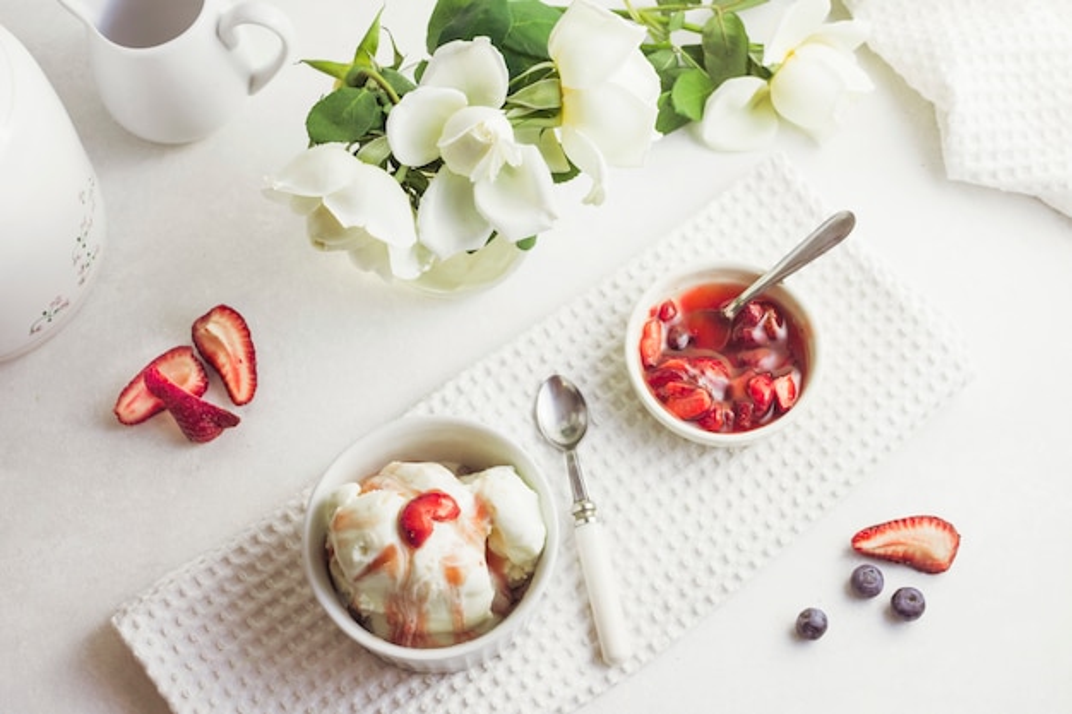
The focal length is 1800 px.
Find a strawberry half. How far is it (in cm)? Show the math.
Pixel: (911, 541)
Edge pixels: (853, 538), (959, 545)
Apparent size = sqrt((959 - 853)**2 + (545 - 538)**2) = 106 px
True size ~ 5.1 cm
Depth = focal length * true size / apparent size = 1800 * 5.1 / 106 = 86.6 cm
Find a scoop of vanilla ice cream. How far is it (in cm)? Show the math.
Pixel: (406, 571)
Edge pixels: (363, 481), (458, 634)
Apparent size = sqrt((458 - 363)**2 + (634 - 481)**2) = 180 px
True size ~ 7.7 cm
Depth = focal length * true size / apparent size = 1800 * 7.7 / 180 = 77.0 cm
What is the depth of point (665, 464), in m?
0.871
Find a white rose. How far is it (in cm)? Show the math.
Pixel: (470, 153)
Edge pixels: (440, 47), (490, 235)
Apparent size = sqrt((490 - 440)**2 + (235 - 47)**2) = 195 px
True size ~ 8.0 cm
Depth = focal length * true size / apparent size = 1800 * 8.0 / 195 = 73.8 cm
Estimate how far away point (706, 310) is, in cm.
88.0
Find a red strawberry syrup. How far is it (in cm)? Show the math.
Pixel: (723, 358)
Edge pixels: (641, 339), (805, 377)
Apparent size = sqrt((805 - 641)**2 + (377 - 339)**2) = 168 px
True size ~ 8.1 cm
Depth = focal length * true size / apparent size = 1800 * 8.1 / 168 = 86.8 cm
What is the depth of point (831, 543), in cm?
87.2
